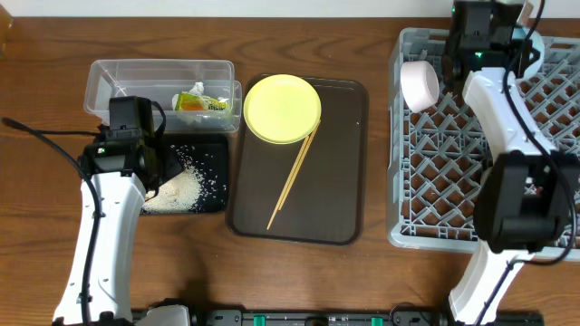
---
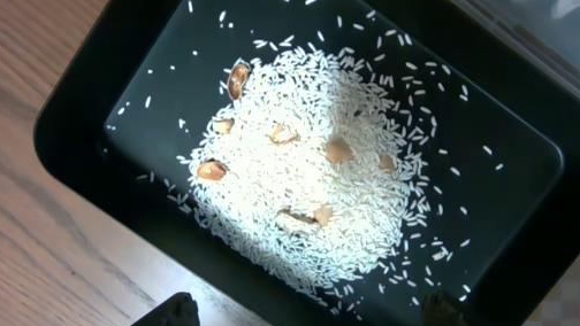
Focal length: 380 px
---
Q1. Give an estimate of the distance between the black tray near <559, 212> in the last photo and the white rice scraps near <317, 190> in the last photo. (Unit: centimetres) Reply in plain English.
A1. Looks like 14 cm.

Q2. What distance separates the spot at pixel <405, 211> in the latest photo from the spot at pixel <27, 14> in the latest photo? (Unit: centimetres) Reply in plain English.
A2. I get 26 cm.

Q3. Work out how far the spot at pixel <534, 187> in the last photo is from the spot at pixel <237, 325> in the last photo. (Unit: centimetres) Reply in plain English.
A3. It comes to 21 cm.

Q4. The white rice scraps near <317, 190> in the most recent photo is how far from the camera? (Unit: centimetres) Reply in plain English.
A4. 23 cm, roughly.

